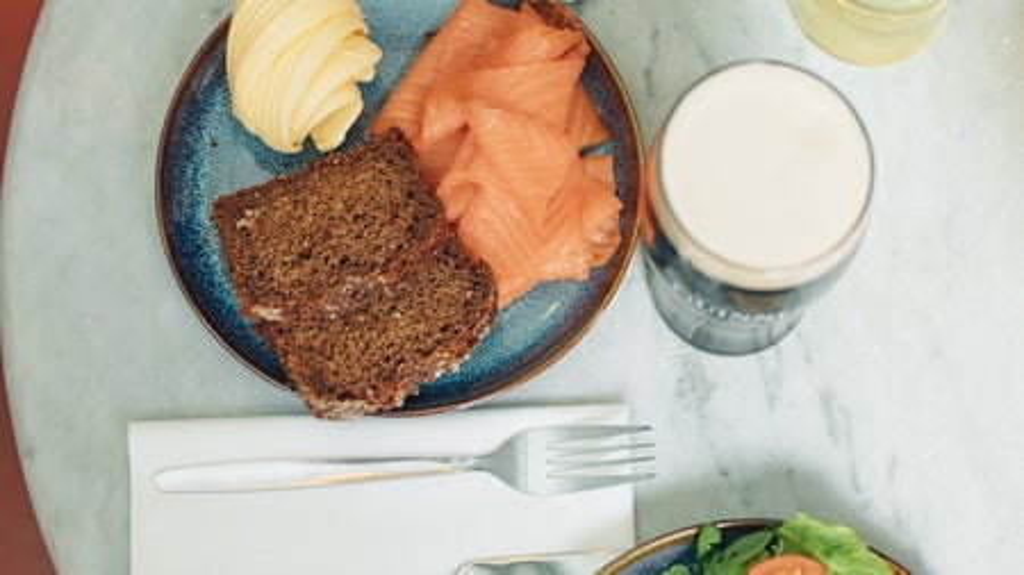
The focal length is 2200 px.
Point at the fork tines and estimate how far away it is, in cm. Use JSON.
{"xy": [601, 455], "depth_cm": 87.1}
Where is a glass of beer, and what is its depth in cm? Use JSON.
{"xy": [752, 203], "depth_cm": 80.6}
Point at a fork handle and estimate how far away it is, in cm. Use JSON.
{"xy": [299, 473], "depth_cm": 86.3}
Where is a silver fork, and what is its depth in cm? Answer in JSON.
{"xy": [508, 462], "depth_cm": 86.8}
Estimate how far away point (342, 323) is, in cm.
86.9
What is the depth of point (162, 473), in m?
0.866
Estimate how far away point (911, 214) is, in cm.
90.8
